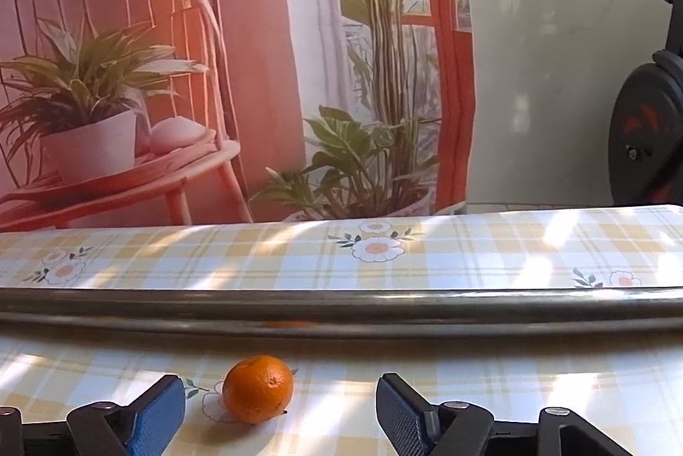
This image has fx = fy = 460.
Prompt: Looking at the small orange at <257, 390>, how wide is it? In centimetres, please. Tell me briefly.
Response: roughly 3.5 cm

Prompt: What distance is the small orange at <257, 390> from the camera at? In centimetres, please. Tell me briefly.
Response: Approximately 21.2 cm.

